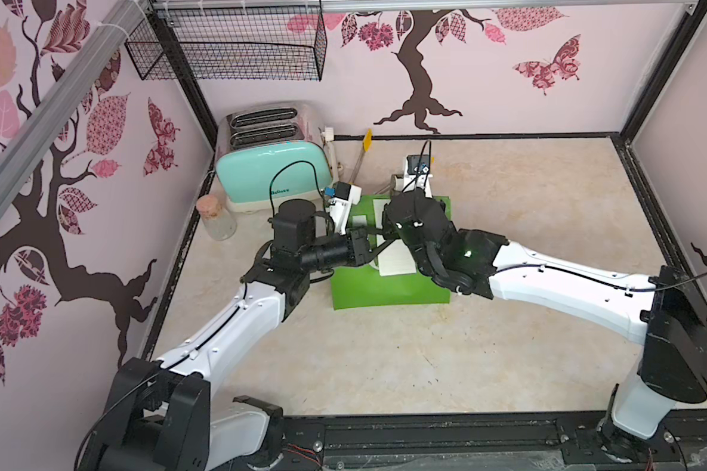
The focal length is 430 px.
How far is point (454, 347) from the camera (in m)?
0.865
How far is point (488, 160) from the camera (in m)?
1.183
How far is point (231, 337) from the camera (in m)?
0.503
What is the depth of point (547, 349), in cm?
86.2
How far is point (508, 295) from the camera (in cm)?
54.0
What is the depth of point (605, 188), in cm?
112.6
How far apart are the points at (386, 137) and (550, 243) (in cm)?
53.2
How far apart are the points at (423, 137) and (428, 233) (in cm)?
71.9
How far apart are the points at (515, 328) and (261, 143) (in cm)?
67.2
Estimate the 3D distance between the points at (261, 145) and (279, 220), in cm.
36.5
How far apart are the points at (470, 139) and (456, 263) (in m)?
0.696
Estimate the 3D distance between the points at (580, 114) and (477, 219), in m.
0.476
